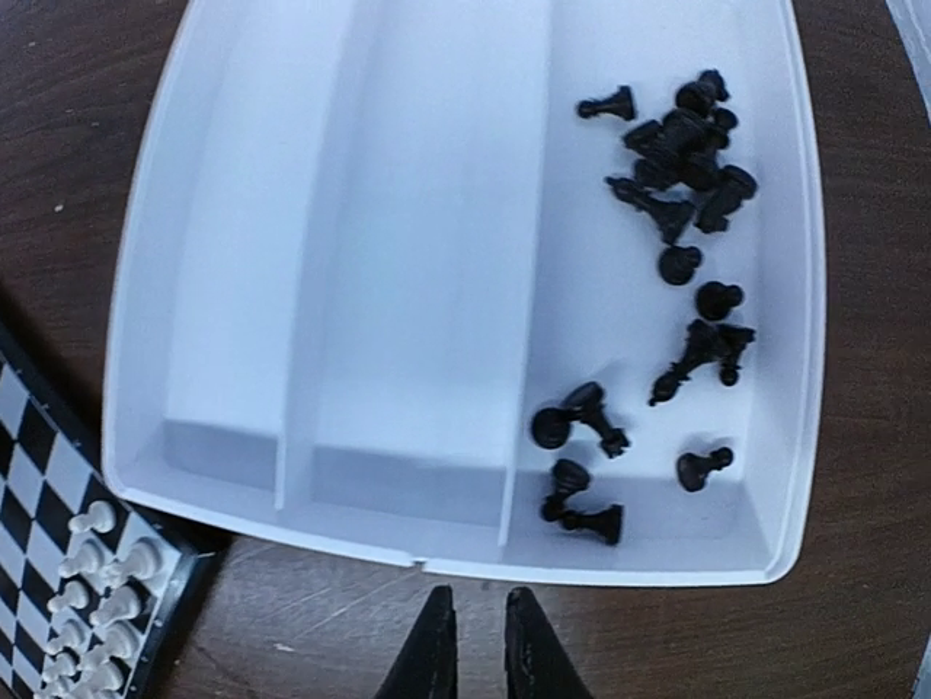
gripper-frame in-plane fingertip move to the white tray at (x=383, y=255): left 37 mm and up 43 mm
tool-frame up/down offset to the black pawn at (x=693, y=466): down 25 mm
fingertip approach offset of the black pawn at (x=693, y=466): 78 mm
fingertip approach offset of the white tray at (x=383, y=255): 127 mm
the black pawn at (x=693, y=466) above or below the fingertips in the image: above
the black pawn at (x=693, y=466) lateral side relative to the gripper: right
